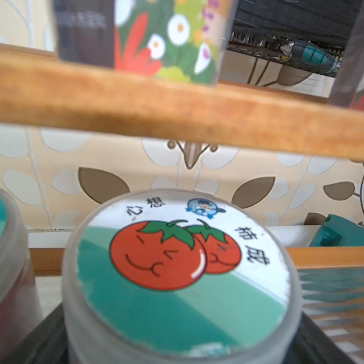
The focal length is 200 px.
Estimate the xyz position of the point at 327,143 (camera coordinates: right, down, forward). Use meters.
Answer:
(0.028, -0.007, 0.040)

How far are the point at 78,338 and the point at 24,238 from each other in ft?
0.151

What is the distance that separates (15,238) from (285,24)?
0.249 m

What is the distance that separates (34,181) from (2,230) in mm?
367

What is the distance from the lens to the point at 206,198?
0.100 metres

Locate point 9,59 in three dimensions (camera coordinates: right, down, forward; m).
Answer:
(-0.022, -0.015, 0.026)

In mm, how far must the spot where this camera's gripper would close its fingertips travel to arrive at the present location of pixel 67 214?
394

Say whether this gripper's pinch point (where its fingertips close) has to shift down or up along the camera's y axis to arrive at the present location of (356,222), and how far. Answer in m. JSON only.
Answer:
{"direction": "down", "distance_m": 0.066}

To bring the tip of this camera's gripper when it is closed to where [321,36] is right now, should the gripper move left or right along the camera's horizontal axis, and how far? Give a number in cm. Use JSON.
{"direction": "right", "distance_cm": 13.7}

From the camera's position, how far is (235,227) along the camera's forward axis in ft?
0.282

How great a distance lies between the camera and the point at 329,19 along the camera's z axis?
0.193 metres

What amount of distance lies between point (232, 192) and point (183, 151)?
0.159 m

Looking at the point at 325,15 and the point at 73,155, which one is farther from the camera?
the point at 73,155

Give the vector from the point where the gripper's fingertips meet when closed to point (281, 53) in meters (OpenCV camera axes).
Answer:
(0.105, -0.175, 0.117)

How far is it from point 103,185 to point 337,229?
0.514 meters

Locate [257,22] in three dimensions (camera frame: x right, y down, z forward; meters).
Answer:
(0.068, -0.134, 0.184)

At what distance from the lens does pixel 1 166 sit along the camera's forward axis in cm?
34.6

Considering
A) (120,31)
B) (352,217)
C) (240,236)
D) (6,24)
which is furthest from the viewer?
(352,217)

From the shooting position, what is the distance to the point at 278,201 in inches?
20.56

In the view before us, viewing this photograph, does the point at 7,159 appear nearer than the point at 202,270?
No

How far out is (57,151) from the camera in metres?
0.353

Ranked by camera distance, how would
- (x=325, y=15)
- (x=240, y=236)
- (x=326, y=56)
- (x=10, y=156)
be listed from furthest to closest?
(x=10, y=156), (x=326, y=56), (x=325, y=15), (x=240, y=236)

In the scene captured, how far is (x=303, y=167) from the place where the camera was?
48.9 cm

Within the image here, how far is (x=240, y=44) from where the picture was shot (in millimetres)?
209

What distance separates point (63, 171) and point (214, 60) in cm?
38.9

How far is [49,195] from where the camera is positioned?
38.6 centimetres

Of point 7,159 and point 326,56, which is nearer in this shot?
point 326,56
